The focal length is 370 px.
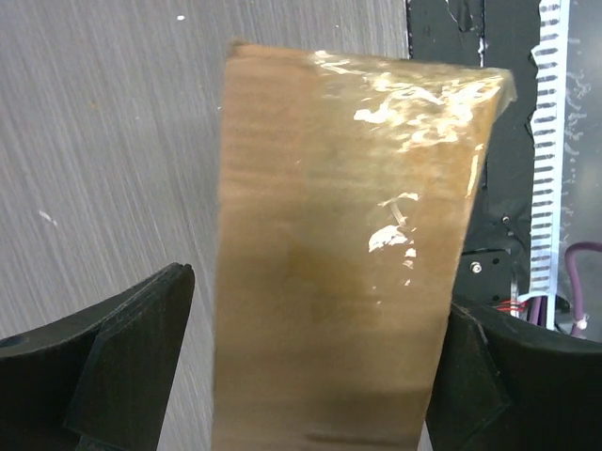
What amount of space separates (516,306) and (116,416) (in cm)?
39.1

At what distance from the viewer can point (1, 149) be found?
36.1cm

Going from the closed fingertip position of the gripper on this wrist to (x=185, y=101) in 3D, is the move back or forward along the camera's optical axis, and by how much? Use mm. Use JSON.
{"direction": "forward", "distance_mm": 188}

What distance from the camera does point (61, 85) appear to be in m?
0.340

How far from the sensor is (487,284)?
36.8 centimetres

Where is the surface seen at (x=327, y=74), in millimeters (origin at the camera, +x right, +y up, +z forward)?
(6, 33, 80)

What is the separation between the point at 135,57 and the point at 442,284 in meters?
0.344

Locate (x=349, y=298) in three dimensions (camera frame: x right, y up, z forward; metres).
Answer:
(0.012, -0.017, 0.091)

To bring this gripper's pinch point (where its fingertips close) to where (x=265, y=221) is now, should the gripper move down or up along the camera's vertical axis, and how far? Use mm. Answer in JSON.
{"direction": "up", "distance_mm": 20}

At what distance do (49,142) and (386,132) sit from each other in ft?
1.267

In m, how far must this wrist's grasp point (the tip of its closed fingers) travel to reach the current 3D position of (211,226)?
0.239

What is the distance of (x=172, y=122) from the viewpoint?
13.54 inches

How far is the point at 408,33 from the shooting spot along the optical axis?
311 mm

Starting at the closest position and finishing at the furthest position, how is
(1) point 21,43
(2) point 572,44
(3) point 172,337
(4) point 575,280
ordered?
(3) point 172,337, (2) point 572,44, (1) point 21,43, (4) point 575,280

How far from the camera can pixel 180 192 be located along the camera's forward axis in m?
0.363

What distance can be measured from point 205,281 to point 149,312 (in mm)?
291

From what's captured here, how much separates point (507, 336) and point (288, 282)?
4.9 centimetres

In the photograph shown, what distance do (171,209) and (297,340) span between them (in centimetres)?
30.6

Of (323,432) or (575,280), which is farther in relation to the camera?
(575,280)

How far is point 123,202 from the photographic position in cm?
36.9

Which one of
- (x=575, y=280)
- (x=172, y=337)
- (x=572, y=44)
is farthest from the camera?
(x=575, y=280)

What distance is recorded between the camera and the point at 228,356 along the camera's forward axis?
9.8 centimetres

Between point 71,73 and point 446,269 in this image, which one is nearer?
point 446,269

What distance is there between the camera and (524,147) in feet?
1.079

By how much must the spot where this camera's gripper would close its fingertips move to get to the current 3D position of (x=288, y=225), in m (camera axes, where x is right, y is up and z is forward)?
(0.000, 0.019, -0.062)

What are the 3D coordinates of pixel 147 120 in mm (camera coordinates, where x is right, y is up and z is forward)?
(-145, 100, 345)

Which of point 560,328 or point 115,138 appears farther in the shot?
point 560,328
